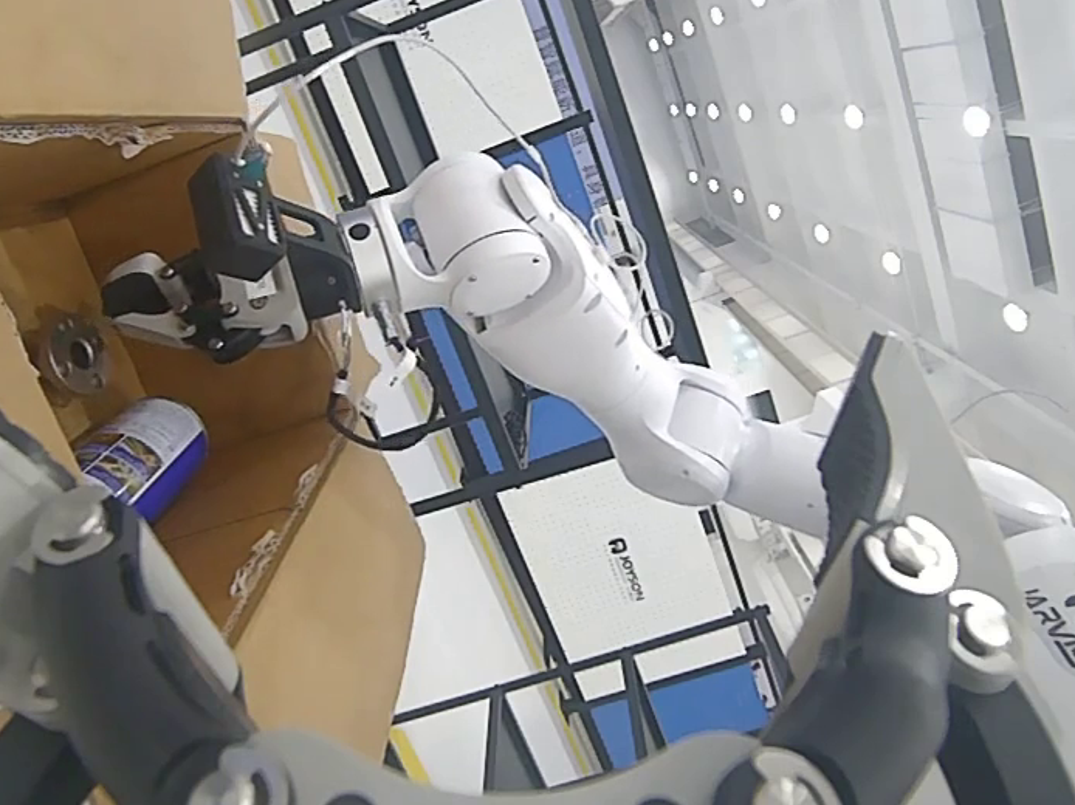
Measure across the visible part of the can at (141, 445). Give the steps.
Real size ~ 5.8 cm
Opposite edges: (113, 422), (187, 482)
Size in the image = sqrt((187 - 113)**2 + (482 - 422)**2) = 95 px
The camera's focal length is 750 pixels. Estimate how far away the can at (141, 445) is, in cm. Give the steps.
Distance = focal length * real size / size in the image = 750 * 5.8 / 95 = 45.8 cm
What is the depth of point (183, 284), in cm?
48.5
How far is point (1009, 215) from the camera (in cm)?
490.7
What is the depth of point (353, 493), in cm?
49.0
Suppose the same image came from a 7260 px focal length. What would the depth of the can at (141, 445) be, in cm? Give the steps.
Distance = focal length * real size / size in the image = 7260 * 5.8 / 95 = 443.2 cm
